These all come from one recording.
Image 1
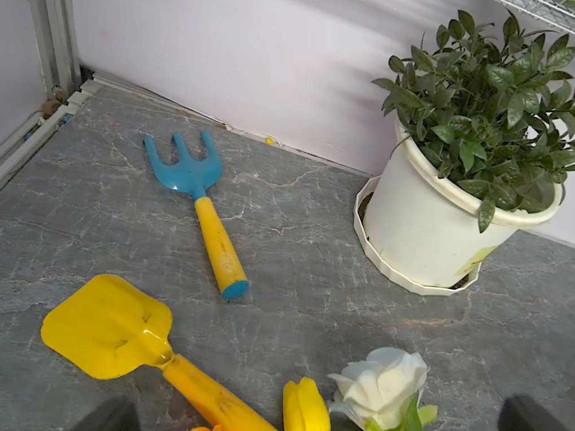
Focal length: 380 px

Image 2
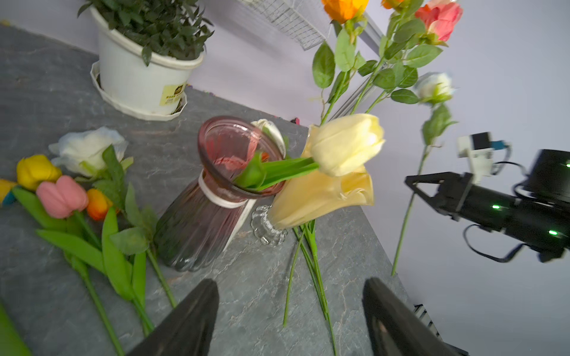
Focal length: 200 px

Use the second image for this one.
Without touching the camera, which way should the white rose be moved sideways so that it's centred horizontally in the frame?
right
